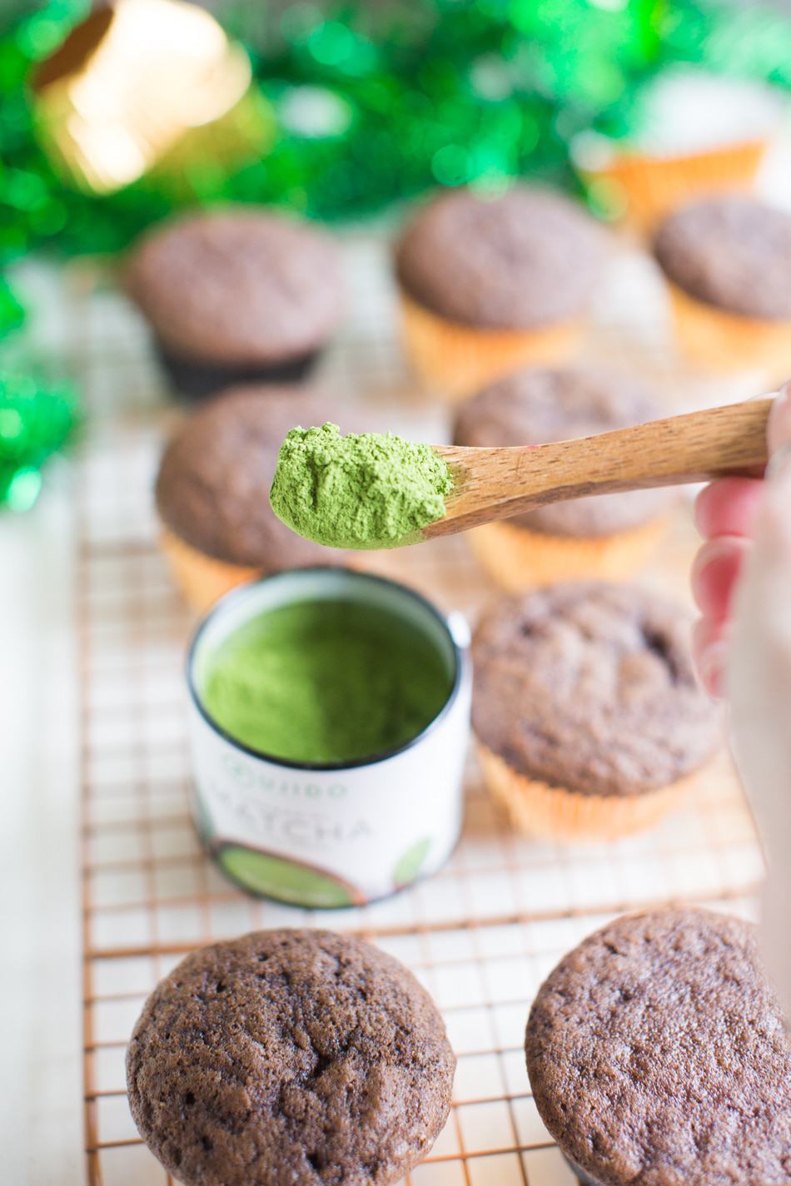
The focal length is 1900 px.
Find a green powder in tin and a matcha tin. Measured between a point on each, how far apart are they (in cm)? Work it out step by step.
Green powder in tin: at (325, 682), depth: about 46.6 cm
Matcha tin: at (327, 736), depth: about 45.6 cm
Gap in the image plane: about 1.3 cm
Depth gap = 46.6 - 45.6 = 1.0 cm
Straight-line distance = sqrt(gap in the image plane^2 + depth gap^2) = sqrt(1.3^2 + 1.0^2) = 1.6 cm
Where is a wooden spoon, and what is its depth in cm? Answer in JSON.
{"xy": [603, 465], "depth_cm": 39.7}
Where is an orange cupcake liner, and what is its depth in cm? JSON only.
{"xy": [575, 806], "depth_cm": 47.0}
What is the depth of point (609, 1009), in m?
0.413
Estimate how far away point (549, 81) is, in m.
0.619
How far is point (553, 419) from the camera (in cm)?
54.3
